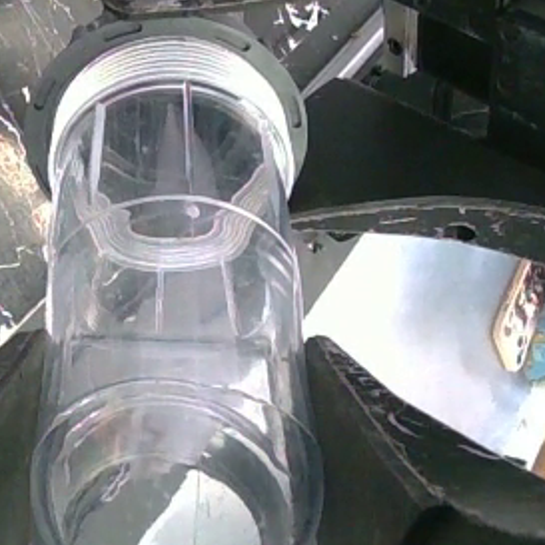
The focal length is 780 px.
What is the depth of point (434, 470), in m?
0.08
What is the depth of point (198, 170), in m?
0.15
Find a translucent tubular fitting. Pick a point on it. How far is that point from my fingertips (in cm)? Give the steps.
Where the fingertips would meet: pixel (172, 348), depth: about 14.9 cm
Translucent tubular fitting: pixel (176, 470), depth: about 10.9 cm
Ahead = object depth - fingertip depth = 10.9 - 14.9 = -4.0 cm
Right of the fingertips: about 0.1 cm
Down from the fingertips: about 1.2 cm
Distance = sqrt(ahead^2 + right^2 + down^2) = sqrt((-4.0)^2 + 0.1^2 + 1.2^2) = 4.2 cm
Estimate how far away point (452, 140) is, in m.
0.22
